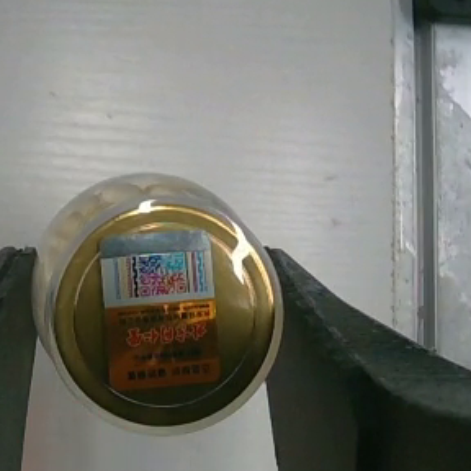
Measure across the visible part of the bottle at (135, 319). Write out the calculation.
Physical size ≈ 3.9 cm
Edge pixels: (65, 380), (244, 227)
Size in the image = √((244 - 65)² + (380 - 227)²) = 235 px
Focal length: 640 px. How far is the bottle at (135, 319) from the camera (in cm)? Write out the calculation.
Depth = focal length × physical size / size in the image = 640 × 3.9 / 235 = 10.6 cm
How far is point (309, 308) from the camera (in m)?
0.105
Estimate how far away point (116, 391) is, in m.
0.104
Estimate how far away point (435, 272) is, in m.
0.266
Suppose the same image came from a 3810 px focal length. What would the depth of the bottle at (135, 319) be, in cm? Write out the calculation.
Depth = focal length × physical size / size in the image = 3810 × 3.9 / 235 = 63.2 cm
